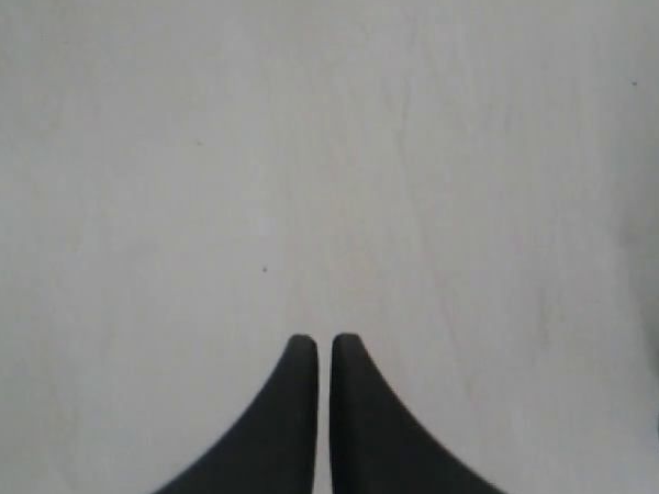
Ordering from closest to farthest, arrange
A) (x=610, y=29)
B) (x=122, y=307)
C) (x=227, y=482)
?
(x=227, y=482) → (x=610, y=29) → (x=122, y=307)

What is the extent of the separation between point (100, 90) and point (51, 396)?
107 millimetres

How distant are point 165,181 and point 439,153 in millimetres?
85

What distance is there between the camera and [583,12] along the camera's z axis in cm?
13.5

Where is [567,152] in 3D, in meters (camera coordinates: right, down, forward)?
(0.062, -0.025, 0.141)

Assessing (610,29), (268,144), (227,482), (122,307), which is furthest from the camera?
(122,307)

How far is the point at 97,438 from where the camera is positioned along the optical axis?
19.0 cm

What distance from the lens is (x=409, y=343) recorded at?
159mm

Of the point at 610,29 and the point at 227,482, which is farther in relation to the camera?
the point at 610,29

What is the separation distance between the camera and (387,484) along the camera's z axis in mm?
66

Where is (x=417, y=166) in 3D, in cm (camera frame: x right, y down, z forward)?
(2.5, -2.3, 15.0)

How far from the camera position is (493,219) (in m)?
0.148

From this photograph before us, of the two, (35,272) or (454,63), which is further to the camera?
(35,272)

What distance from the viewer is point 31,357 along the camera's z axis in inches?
7.52

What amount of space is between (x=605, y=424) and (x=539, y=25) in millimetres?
107

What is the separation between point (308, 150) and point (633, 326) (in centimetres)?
10.0

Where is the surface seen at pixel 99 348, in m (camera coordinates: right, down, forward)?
(-0.077, 0.034, 0.184)

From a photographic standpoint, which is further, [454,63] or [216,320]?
[216,320]

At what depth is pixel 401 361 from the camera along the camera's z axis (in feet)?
0.526

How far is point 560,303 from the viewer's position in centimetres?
14.7

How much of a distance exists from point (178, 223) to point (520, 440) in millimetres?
120

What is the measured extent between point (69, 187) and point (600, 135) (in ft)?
0.521

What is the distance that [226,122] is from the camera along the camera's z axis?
0.162 m
